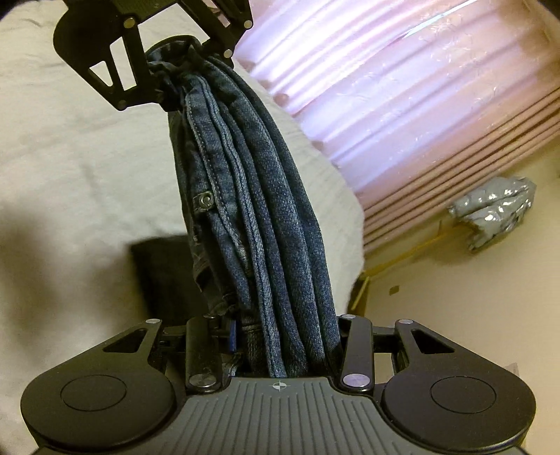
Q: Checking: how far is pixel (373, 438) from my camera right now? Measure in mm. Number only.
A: 37
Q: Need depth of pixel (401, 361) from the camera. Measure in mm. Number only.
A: 67
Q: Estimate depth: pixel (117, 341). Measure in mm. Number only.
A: 69
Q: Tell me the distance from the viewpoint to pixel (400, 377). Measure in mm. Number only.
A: 53
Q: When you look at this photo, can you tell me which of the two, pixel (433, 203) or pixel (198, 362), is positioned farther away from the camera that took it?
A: pixel (433, 203)
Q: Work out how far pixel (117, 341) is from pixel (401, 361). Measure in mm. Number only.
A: 92
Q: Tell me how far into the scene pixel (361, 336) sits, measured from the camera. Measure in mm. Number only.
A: 78
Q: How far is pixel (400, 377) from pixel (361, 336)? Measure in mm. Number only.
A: 25
